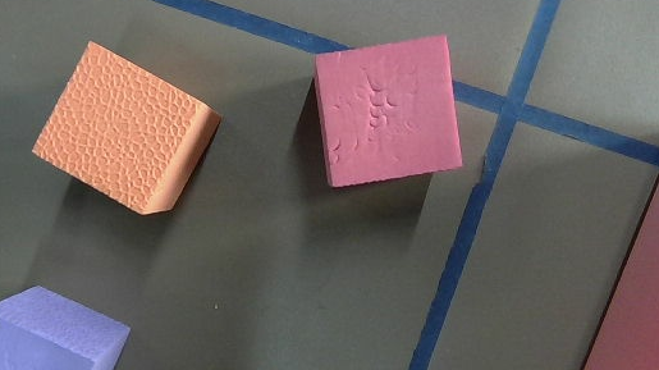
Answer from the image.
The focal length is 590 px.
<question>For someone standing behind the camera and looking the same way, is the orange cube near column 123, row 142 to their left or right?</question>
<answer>Left.</answer>
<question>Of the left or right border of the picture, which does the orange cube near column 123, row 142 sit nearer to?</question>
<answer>Left.</answer>
